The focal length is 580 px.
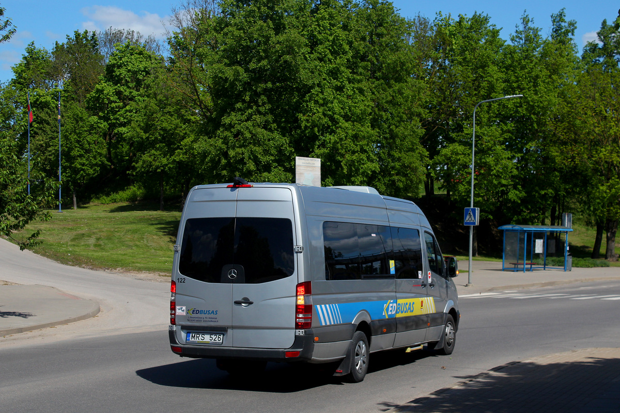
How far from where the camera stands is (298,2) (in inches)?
1288

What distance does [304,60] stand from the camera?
32.2 meters

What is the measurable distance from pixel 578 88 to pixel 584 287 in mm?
23521

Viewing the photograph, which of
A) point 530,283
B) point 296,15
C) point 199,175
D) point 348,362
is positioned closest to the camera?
point 348,362

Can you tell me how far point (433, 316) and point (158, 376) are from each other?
475 centimetres

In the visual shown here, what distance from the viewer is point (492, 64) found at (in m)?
46.6

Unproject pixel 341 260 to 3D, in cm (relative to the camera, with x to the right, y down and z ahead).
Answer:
(43, 75, 795)

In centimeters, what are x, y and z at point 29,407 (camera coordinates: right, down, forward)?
(-312, 224, 646)

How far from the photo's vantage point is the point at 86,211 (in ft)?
182

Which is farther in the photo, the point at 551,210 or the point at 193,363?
the point at 551,210

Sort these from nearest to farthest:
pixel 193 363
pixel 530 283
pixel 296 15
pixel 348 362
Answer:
1. pixel 348 362
2. pixel 193 363
3. pixel 530 283
4. pixel 296 15

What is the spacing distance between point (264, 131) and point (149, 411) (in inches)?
1025

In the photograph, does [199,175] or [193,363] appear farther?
[199,175]

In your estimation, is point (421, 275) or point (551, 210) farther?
point (551, 210)

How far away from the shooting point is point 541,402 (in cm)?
646

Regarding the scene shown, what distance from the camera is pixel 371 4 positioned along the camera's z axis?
4119cm

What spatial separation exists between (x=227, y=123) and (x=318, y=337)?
25976mm

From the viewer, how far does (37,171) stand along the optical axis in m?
13.9

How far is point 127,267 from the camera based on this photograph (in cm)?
2614

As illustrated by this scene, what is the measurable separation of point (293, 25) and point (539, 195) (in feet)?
84.1

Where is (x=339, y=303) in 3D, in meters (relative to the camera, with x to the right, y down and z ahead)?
(0.39, 1.29, 7.70)

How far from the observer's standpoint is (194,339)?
24.9 ft

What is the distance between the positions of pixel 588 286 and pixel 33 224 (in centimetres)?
3491
